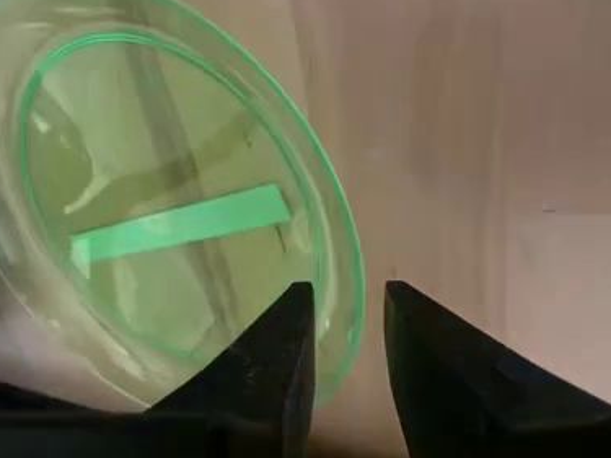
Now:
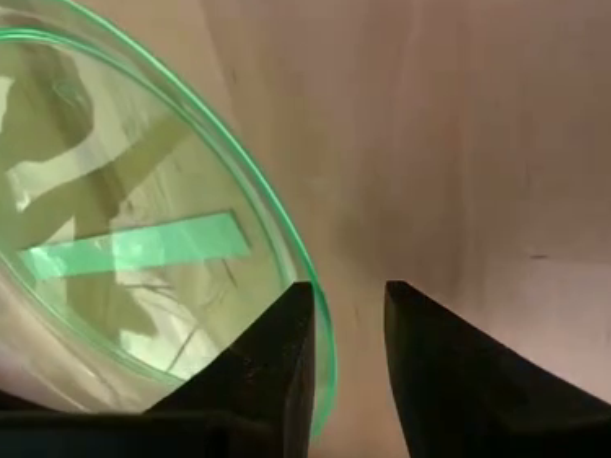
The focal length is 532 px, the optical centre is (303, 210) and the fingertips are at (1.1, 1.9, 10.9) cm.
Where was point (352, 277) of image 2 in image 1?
[391, 233]
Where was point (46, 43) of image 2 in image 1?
[143, 45]
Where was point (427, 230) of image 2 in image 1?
[459, 189]
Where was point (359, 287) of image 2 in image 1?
[395, 243]
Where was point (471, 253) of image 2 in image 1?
[494, 209]
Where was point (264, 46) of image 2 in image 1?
[340, 44]
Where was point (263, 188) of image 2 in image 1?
[314, 163]
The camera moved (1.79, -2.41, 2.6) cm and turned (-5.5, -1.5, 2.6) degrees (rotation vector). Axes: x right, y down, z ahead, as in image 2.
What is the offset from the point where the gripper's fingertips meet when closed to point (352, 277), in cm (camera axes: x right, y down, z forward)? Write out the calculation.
Match in image 1: (391, 233)
Lens distortion: small
With the camera's turn undone = (391, 233) rotated by (5.5, 1.5, -2.6) degrees = (405, 178)
Shift in y = 178 − 277 = -99 px
Pixels from centre = 178 − 210 = -32 px
Depth = (focal length × move down − pixels from centre × move ahead) / shift = (532 × (-2.41) − (-32) × 2.6) / (-99) = (-1282.12 − (-83.2)) / (-99) = -1198.92 / (-99) = 12.1 cm
Right of the camera = (x − centre x) × depth / focal length = (352 − 303) × 12.1 / 532 = 1.1 cm
Down from the camera = (y − centre y) × depth / focal length = (277 − 210) × 12.1 / 532 = 1.5 cm
Offset = (right, down, depth) − fingertips = (1.1, 1.5, 12.1) − (1.1, 1.9, 10.9) = (0.0, -0.4, 1.2) cm
Between the fingers? maybe
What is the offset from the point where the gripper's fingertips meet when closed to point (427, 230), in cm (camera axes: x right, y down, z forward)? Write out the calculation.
Match in image 1: (459, 189)
Lens distortion: small
With the camera's turn undone = (459, 189) rotated by (5.5, 1.5, -2.6) degrees = (473, 130)
Shift in y = 130 − 230 = -100 px
Pixels from centre = 130 − 210 = -80 px
Depth = (focal length × move down − pixels from centre × move ahead) / shift = (532 × (-2.41) − (-80) × 2.6) / (-100) = (-1282.12 − (-208)) / (-100) = -1074.12 / (-100) = 10.7 cm
Right of the camera = (x − centre x) × depth / focal length = (427 − 303) × 10.7 / 532 = 2.5 cm
Down from the camera = (y − centre y) × depth / focal length = (230 − 210) × 10.7 / 532 = 0.4 cm
Offset = (right, down, depth) − fingertips = (2.5, 0.4, 10.7) − (1.1, 1.9, 10.9) = (1.4, -1.5, -0.2) cm
Between the fingers? maybe
